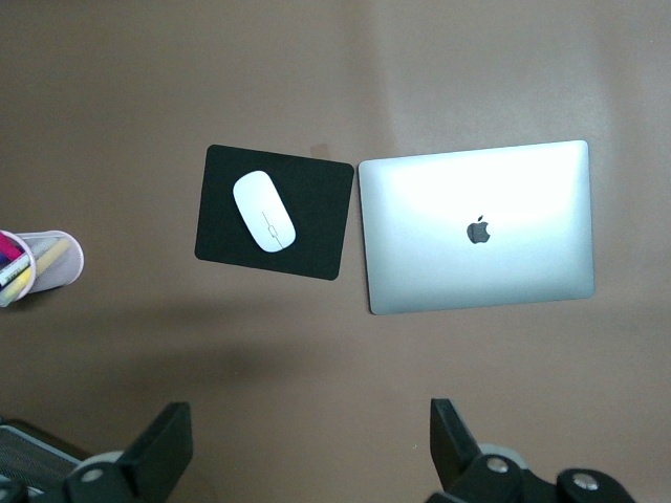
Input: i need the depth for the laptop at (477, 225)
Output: 54.4 centimetres
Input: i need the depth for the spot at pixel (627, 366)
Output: 55.5 centimetres
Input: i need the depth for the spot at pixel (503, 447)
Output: 57.3 centimetres
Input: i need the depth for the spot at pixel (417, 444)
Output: 58.0 centimetres
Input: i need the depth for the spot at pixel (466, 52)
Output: 53.2 centimetres
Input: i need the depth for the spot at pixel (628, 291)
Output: 54.6 centimetres
